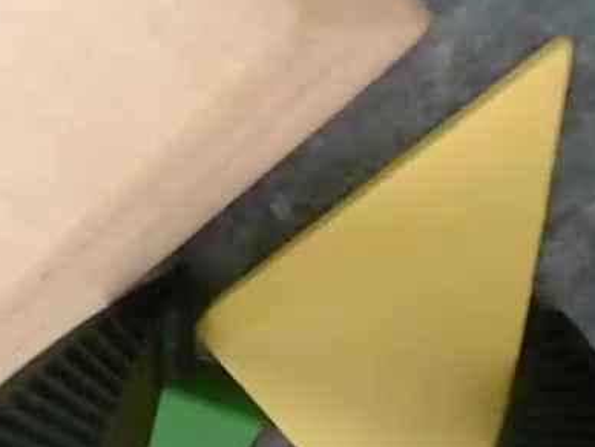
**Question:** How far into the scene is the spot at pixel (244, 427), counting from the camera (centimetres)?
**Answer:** 12.8

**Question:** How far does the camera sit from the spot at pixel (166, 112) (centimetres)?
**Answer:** 9.8

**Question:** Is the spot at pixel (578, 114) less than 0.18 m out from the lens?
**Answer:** yes

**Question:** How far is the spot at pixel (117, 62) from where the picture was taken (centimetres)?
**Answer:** 9.3

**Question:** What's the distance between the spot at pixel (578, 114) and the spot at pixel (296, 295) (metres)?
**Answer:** 0.048

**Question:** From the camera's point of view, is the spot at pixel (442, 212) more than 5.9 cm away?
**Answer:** yes

